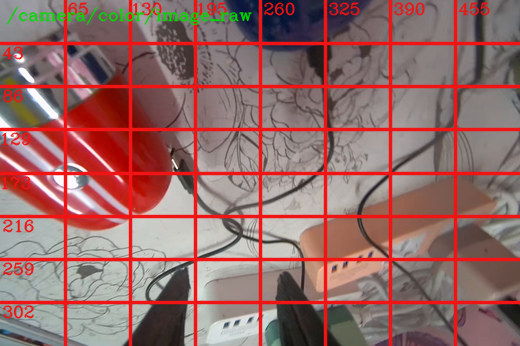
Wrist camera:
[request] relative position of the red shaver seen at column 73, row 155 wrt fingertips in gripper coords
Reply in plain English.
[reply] The three-part move needed to put the fingertips on the red shaver seen at column 73, row 155 is 52 mm to the left, 56 mm up and 3 mm forward.
